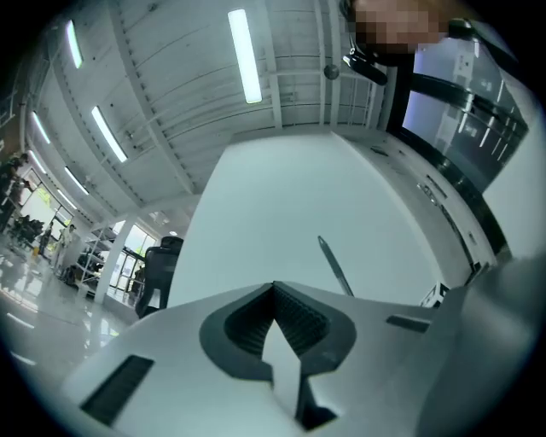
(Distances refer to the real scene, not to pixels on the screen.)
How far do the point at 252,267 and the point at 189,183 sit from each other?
2.736 m

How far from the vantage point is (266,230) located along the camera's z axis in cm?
65.8

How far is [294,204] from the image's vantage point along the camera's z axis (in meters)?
0.751

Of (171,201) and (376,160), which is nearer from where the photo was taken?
(376,160)

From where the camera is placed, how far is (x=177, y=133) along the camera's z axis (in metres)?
1.652

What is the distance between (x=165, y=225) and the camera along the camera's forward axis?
4178 millimetres

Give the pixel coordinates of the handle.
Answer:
(334, 267)

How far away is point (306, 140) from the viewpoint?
1360mm

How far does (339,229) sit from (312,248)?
0.601ft

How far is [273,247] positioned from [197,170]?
8.345 ft

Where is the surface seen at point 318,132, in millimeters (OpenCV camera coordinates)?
(624, -1174, 1515)

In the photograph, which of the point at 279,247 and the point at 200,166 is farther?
the point at 200,166

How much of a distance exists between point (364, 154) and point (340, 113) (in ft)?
3.424

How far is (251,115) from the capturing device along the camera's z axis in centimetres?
165.1

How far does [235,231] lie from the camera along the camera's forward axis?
677 millimetres

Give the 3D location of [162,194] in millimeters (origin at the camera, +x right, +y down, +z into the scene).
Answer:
(-2802, -613, 2642)

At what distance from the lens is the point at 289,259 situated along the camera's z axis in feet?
1.806

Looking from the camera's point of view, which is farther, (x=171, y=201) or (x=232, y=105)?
(x=171, y=201)
